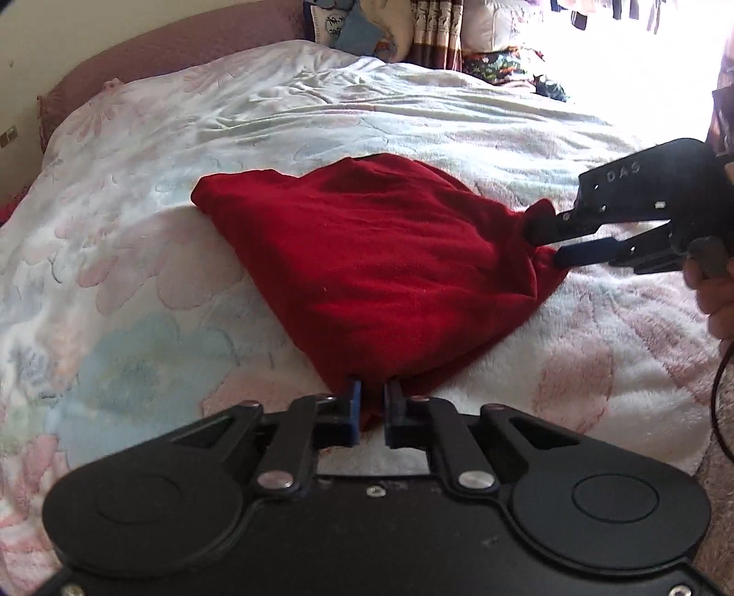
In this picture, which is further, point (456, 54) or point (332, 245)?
point (456, 54)

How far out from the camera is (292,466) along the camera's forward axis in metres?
0.063

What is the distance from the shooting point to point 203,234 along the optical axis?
29.1 cm

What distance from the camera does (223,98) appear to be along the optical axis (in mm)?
1024

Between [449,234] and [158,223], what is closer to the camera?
[449,234]

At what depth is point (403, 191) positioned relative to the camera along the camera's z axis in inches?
9.70

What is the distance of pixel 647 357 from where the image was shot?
0.509 feet

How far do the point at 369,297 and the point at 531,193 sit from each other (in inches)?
9.00

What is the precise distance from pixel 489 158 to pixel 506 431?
39.4cm

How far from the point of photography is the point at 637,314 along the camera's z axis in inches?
7.20

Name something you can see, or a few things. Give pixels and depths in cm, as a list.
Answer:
- fluffy floral blanket (152, 256): 27.6 cm
- small dark red garment (376, 256): 19.6 cm
- maroon headboard (152, 50): 110.4 cm

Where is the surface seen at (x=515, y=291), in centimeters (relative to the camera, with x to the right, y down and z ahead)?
(8.3, -0.4, 19.1)

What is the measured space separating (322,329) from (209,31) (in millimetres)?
1983

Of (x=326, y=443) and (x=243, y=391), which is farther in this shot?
(x=243, y=391)

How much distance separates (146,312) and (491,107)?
719 millimetres

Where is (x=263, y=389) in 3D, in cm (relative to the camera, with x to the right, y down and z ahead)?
(-6.0, 4.9, 16.9)

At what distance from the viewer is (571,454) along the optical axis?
0.061 m

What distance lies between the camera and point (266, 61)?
1216 millimetres
